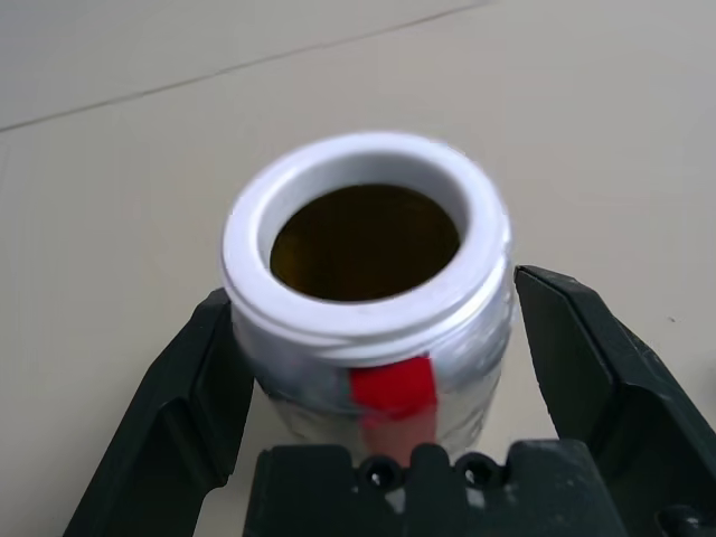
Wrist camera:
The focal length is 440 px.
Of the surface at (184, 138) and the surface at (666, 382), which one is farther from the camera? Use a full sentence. Of the two, the surface at (666, 382) and the surface at (184, 138), the farther is the surface at (184, 138).
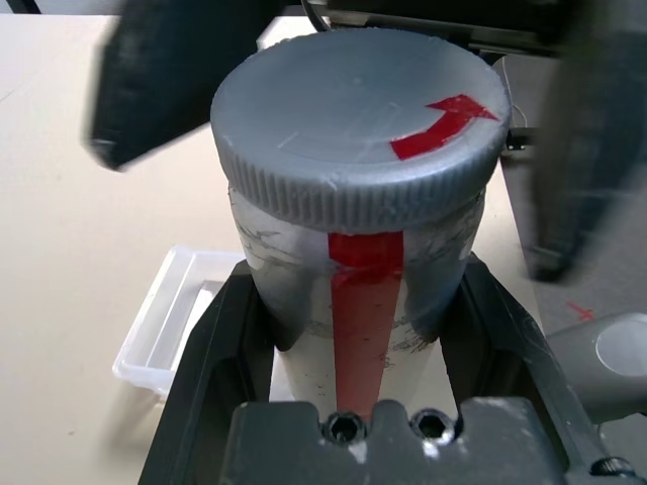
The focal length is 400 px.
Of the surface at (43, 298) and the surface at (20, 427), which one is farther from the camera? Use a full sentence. Of the two, the surface at (20, 427) and the surface at (43, 298), the farther is the surface at (43, 298).
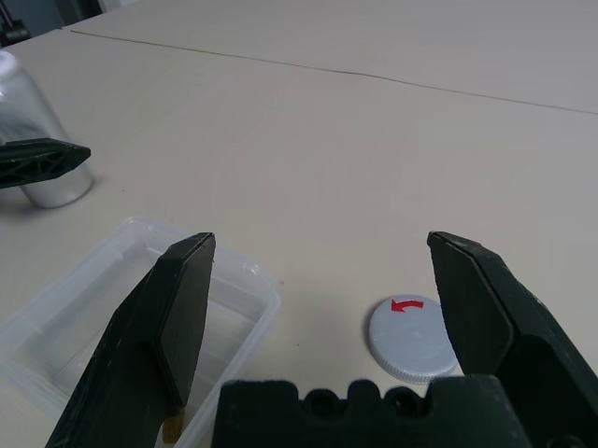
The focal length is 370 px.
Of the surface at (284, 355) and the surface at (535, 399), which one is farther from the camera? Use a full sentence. Of the two, the surface at (535, 399) and the surface at (284, 355), the farther is the surface at (284, 355).
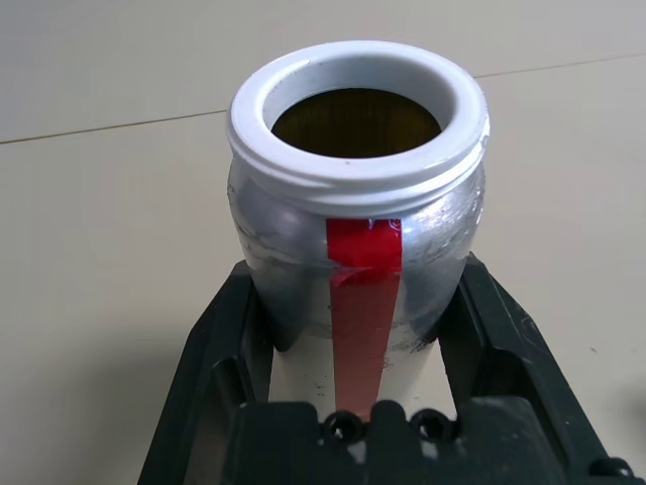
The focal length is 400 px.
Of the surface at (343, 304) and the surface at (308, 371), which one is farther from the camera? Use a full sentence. Of the two, the surface at (308, 371) and the surface at (343, 304), the farther is the surface at (308, 371).
